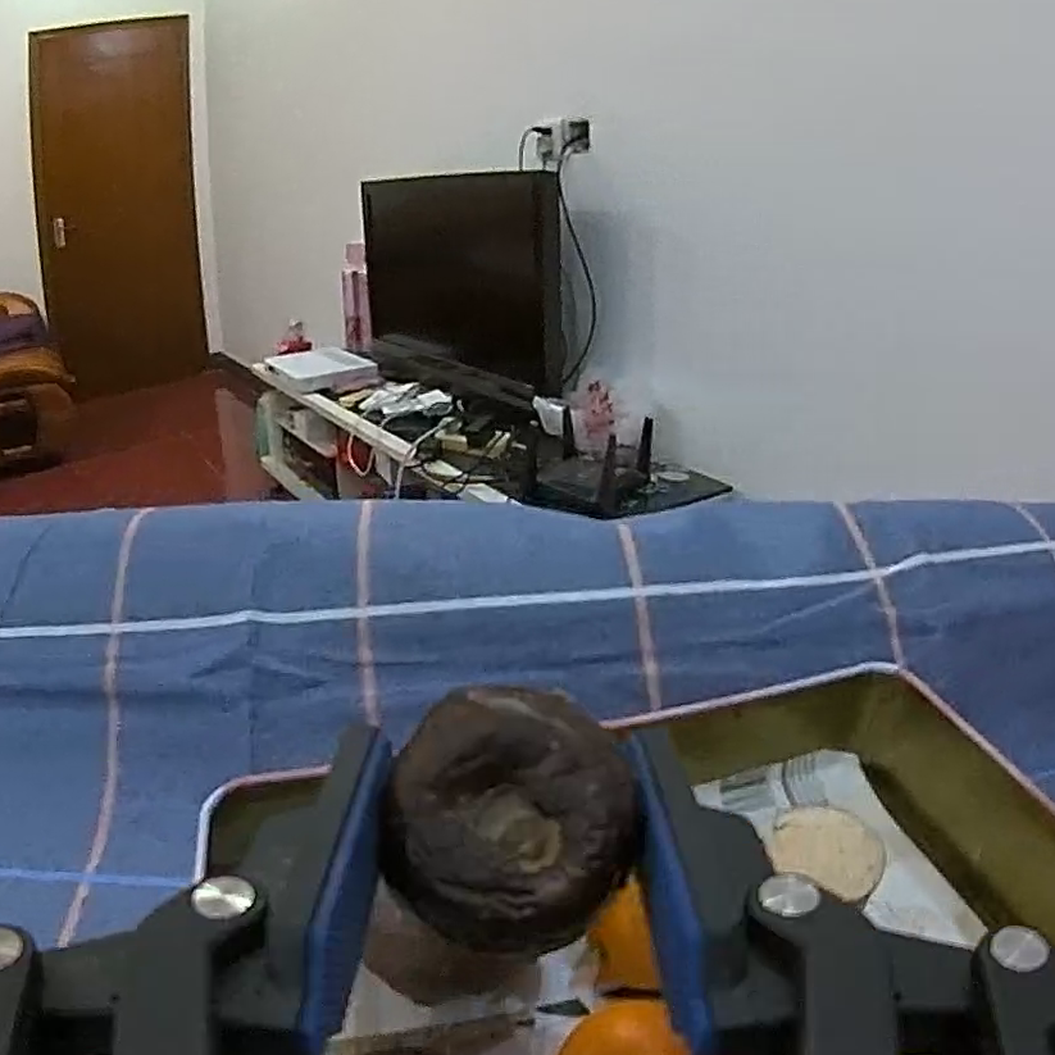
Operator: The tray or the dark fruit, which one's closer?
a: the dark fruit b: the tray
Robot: a
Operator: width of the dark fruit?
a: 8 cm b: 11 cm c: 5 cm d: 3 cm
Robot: d
